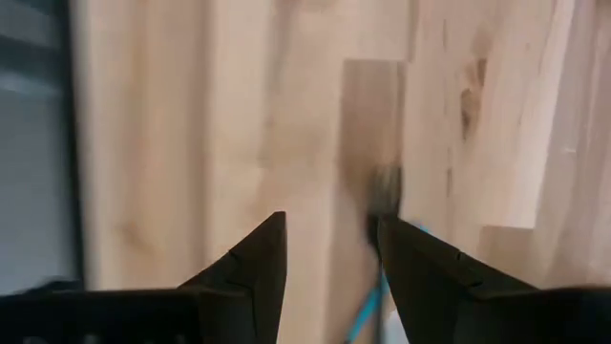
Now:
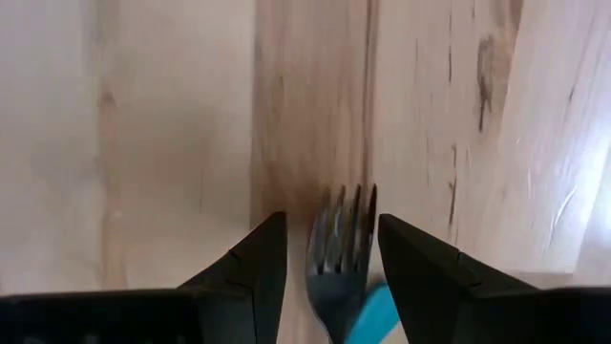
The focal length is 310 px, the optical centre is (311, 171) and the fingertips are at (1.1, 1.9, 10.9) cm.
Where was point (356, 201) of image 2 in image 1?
[392, 176]
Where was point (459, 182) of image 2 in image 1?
[453, 170]
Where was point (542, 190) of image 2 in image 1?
[507, 179]
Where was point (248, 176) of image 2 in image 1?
[335, 159]
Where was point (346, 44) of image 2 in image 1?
[387, 95]
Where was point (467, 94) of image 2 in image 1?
[455, 120]
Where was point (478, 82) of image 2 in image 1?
[461, 113]
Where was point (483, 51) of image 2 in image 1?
[463, 97]
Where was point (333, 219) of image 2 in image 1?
[379, 184]
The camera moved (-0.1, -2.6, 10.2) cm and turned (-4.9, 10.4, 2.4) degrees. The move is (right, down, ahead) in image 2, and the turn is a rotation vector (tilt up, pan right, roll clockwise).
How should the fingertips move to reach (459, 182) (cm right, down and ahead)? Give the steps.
Match in image 1: (453, 170)
Lens distortion: small
With the camera's turn undone = (453, 170) rotated by (4.9, -10.4, -2.4) degrees = (389, 140)
Disparity in x = 389 - 459 = -70 px
Pixels from centre = 389 - 311 = 78 px
Depth = (focal length × move right - pixels from centre × move ahead) / disparity = (310 × (-0.1) - 78 × 10.2) / (-70) = (-31 - 795.6) / (-70) = -826.6 / (-70) = 11.8 cm
Right of the camera = (x - centre x) × depth / focal length = (459 - 311) × 11.8 / 310 = 5.6 cm
Down from the camera = (y - centre y) × depth / focal length = (182 - 171) × 11.8 / 310 = 0.4 cm
From the fingertips = (right, down, depth) - fingertips = (5.6, 0.4, 11.8) - (1.1, 1.9, 10.9) = (4.5, -1.5, 0.9) cm
Between the fingers? maybe
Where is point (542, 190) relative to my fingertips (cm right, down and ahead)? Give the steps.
Match in image 1: (507, 179)
Lens distortion: small
With the camera's turn undone = (507, 179) rotated by (4.9, -10.4, -2.4) degrees = (436, 146)
Disparity in x = 436 - 542 = -106 px
Pixels from centre = 436 - 311 = 125 px
Depth = (focal length × move right - pixels from centre × move ahead) / disparity = (310 × (-0.1) - 125 × 10.2) / (-106) = (-31 - 1275) / (-106) = -1306 / (-106) = 12.3 cm
Right of the camera ≈ 9.3 cm
Down from the camera ≈ 0.8 cm
From the fingertips = (right, down, depth) - fingertips = (9.3, 0.8, 12.3) - (1.1, 1.9, 10.9) = (8.2, -1.1, 1.4) cm
Between the fingers? no
